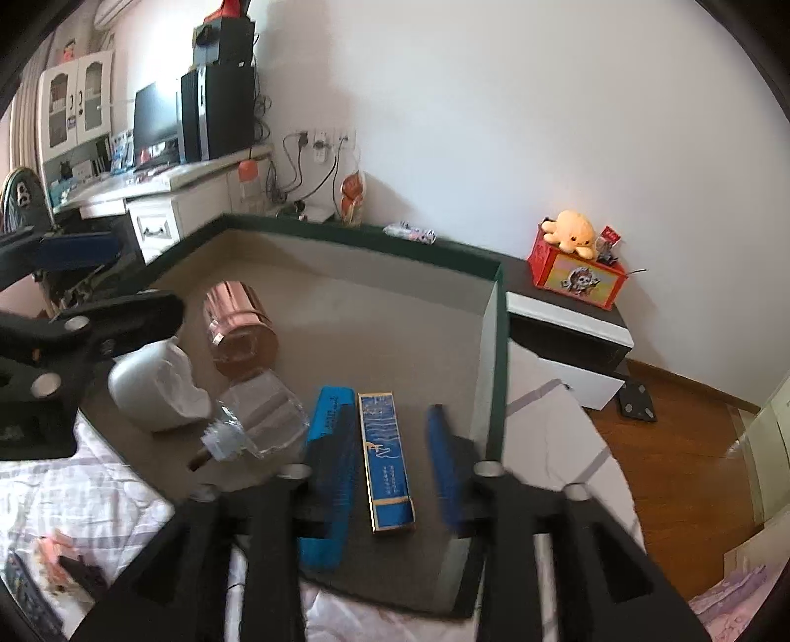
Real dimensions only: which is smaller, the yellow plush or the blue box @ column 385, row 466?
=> blue box
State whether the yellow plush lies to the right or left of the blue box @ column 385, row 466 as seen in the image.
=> right
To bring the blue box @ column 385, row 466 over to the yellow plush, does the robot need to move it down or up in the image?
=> up
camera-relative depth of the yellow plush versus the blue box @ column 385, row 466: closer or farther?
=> farther
